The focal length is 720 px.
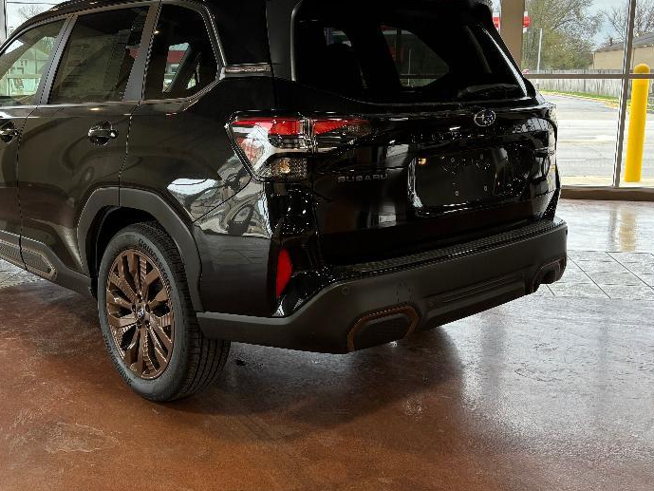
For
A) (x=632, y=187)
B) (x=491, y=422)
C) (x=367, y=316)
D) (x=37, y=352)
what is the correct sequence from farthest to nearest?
(x=632, y=187) > (x=37, y=352) > (x=491, y=422) > (x=367, y=316)

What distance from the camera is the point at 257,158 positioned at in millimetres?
2341

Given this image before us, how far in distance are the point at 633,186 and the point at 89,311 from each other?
732 cm

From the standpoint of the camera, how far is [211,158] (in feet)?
8.15

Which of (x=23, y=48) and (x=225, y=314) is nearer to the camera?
(x=225, y=314)

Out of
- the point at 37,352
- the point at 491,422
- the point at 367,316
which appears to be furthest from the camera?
the point at 37,352

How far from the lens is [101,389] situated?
10.4 feet

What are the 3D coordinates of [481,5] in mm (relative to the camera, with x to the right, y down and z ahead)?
(660, -1029, 3094)

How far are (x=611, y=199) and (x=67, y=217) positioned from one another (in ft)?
24.6

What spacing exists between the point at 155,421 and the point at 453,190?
1.48m

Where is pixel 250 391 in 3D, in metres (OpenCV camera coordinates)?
(-0.34, 0.64, 3.19)

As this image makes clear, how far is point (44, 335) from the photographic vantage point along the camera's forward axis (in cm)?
381

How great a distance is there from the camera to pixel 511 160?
9.49 feet

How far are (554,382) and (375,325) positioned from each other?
135 centimetres

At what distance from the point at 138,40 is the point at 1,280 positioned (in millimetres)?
2603

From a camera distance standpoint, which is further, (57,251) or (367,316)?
(57,251)

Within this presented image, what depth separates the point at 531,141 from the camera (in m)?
2.98

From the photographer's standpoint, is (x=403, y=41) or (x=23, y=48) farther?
(x=23, y=48)

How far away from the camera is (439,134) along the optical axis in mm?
2574

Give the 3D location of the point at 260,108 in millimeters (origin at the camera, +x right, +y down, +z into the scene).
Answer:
(-222, -456, 2369)

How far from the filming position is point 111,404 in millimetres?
3018

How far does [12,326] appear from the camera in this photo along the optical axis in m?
3.95

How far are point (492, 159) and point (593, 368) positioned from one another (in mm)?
1358
